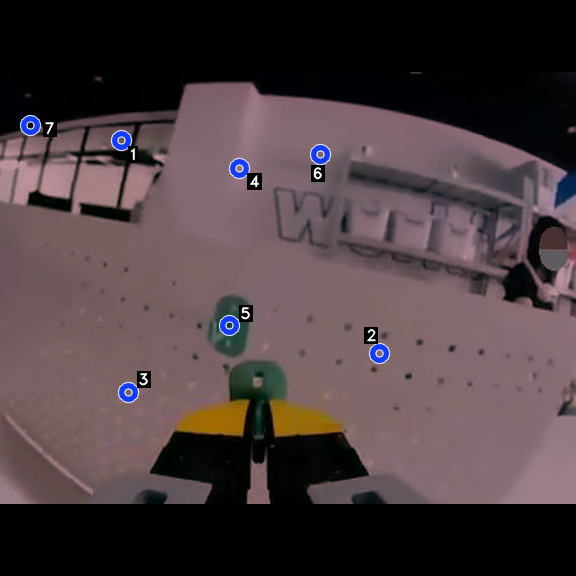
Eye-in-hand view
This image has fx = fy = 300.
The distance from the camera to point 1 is 324.0 centimetres.
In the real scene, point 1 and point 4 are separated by 213.1 centimetres, point to point.
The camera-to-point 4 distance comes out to 247.7 centimetres.
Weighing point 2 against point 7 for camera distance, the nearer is point 2.
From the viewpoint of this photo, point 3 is 24.1 centimetres away.
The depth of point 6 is 250.2 centimetres.
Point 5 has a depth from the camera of 21.2 centimetres.
